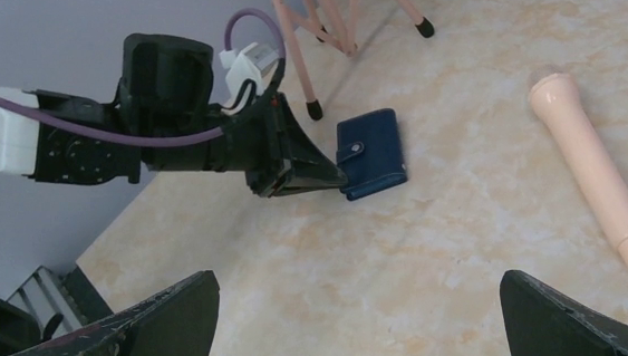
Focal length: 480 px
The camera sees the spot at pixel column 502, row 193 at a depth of 45 cm.
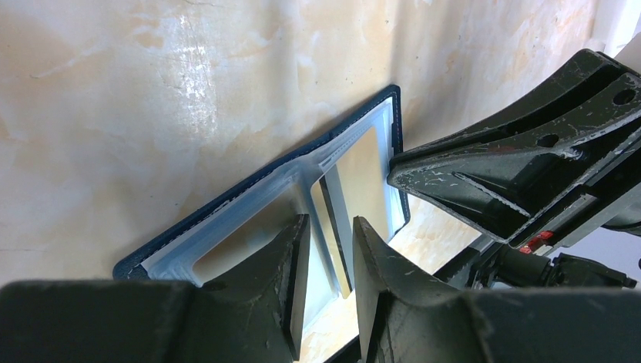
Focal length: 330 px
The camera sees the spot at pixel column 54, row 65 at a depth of 8 cm.
